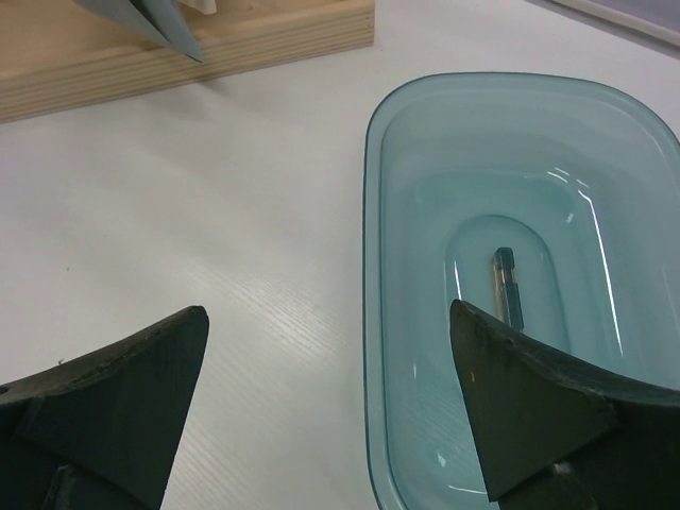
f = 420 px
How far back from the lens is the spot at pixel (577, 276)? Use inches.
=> about 14.2 inches
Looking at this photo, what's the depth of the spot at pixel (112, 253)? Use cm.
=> about 40.1 centimeters
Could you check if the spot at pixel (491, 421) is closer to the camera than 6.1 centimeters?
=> no
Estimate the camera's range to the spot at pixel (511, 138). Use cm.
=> about 37.7 centimeters
